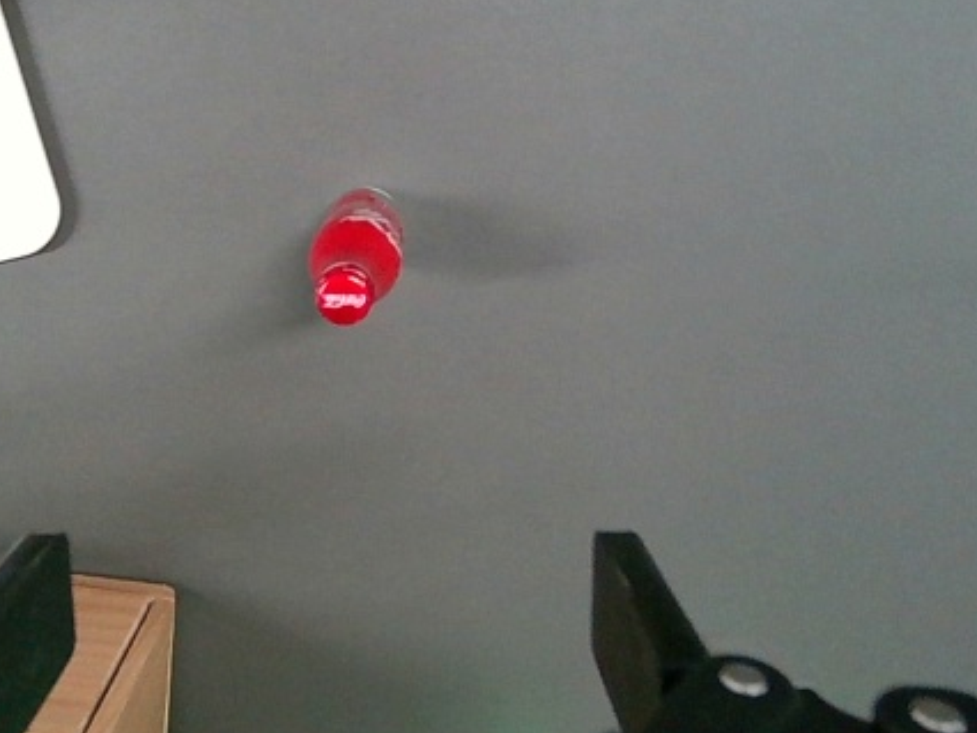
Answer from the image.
remaining fingertip advance to the bottle at (355, 260):
30.4 centimetres.
